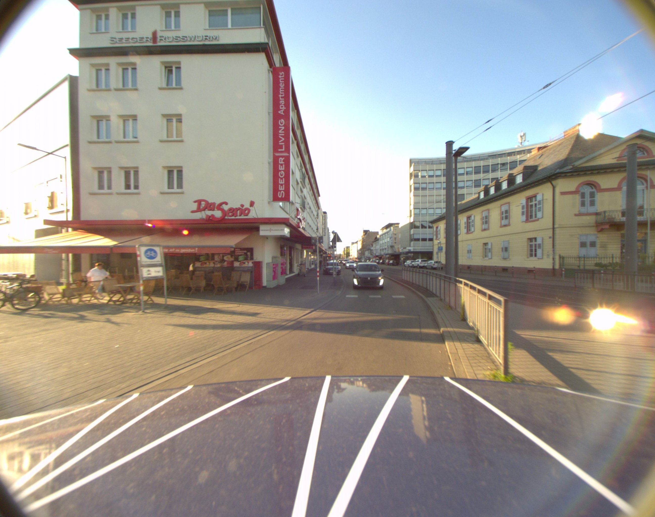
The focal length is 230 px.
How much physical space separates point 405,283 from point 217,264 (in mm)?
11566

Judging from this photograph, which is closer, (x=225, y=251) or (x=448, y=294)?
(x=448, y=294)

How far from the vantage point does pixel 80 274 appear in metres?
12.6

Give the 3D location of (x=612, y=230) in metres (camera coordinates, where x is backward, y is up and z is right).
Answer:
(-18.74, 2.52, 23.08)

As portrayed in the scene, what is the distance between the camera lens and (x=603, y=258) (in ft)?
54.8

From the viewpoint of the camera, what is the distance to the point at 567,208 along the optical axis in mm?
19645

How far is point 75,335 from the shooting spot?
5.57 metres

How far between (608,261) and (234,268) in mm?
28764

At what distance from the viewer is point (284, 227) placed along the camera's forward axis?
11.1 meters

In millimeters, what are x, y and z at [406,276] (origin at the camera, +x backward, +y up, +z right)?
(-15280, -991, 5170)

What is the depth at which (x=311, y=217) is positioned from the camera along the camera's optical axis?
35430 mm

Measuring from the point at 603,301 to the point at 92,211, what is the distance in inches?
947

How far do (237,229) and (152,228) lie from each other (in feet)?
13.6

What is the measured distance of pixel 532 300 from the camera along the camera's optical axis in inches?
353

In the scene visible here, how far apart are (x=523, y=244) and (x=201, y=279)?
2904 cm

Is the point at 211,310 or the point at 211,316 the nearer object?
the point at 211,316

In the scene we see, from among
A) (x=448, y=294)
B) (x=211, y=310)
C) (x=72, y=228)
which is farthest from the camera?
(x=72, y=228)

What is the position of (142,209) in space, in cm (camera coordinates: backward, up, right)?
(-1249, 282, -1012)

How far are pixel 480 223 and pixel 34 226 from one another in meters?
42.5

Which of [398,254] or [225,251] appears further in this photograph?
[398,254]

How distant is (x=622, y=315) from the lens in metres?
6.64

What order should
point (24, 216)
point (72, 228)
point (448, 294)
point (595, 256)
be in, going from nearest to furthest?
1. point (448, 294)
2. point (72, 228)
3. point (24, 216)
4. point (595, 256)

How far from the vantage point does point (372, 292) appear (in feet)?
41.4
